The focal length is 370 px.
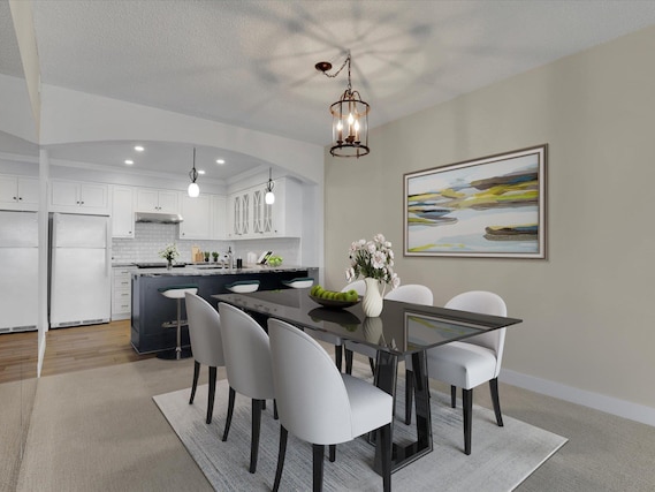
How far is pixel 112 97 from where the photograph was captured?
3.62 meters

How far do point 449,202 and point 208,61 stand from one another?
250 cm

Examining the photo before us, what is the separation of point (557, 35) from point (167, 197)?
20.6 ft

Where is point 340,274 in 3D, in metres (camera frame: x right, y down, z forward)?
(0.17, 0.39, 5.04)

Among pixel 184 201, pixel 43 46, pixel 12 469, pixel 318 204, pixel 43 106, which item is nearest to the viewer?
pixel 12 469

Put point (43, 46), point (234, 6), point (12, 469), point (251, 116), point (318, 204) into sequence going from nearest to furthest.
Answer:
1. point (12, 469)
2. point (234, 6)
3. point (43, 46)
4. point (251, 116)
5. point (318, 204)

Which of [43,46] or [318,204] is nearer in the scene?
[43,46]

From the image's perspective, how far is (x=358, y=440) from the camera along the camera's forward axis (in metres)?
2.24

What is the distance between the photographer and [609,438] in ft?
7.63

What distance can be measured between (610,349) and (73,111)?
496cm

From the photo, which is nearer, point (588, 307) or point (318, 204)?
point (588, 307)

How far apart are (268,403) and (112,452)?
3.54ft

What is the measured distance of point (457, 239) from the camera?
3.60m

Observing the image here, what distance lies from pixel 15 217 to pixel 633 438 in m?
3.66

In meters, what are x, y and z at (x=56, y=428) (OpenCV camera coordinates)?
(-1.78, 1.19, 2.40)

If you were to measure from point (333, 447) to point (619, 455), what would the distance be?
1653mm

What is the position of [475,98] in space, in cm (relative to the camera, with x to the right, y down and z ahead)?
(140, -139, 349)

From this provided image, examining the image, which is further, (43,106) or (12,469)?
(43,106)

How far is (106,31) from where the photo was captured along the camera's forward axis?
2547mm

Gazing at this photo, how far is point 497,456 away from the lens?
2093mm

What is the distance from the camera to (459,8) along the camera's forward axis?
2322 mm

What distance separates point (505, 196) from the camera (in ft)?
10.7

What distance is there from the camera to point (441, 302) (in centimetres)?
381
